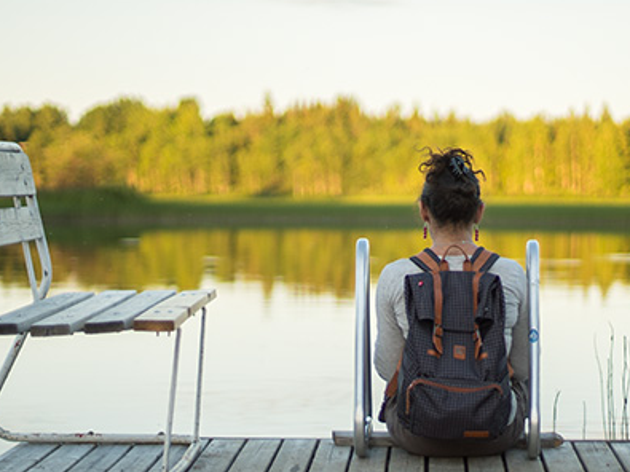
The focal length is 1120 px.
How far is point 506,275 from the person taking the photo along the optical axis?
384 cm

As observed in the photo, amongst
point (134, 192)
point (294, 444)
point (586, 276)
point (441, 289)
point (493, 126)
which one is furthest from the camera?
point (493, 126)

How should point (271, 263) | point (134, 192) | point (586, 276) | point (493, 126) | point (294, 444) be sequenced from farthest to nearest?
1. point (493, 126)
2. point (134, 192)
3. point (271, 263)
4. point (586, 276)
5. point (294, 444)

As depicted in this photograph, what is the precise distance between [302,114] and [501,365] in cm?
7007

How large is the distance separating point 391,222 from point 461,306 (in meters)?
43.6

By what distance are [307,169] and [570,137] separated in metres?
15.3

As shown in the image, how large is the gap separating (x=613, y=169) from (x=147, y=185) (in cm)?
2806

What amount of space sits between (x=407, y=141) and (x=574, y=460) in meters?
63.0

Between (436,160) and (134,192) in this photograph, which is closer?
(436,160)

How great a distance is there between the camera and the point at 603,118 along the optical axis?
197 ft

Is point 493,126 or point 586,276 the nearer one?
point 586,276

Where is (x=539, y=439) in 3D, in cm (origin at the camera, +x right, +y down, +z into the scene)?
(84, 76, 410)

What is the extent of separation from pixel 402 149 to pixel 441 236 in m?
61.2

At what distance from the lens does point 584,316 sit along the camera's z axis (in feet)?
42.6

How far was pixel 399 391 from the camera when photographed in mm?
3927

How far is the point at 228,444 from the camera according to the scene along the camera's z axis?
15.0 feet

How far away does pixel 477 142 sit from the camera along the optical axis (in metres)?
62.6

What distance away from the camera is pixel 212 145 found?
68.5m

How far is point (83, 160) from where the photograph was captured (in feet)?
167

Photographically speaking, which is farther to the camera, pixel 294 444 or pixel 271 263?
pixel 271 263

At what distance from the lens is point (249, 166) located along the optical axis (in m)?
66.9

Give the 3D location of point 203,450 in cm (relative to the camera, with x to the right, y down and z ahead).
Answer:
(-44, 86, 448)

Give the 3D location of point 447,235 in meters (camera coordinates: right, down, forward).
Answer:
(0.46, 0.00, 3.84)
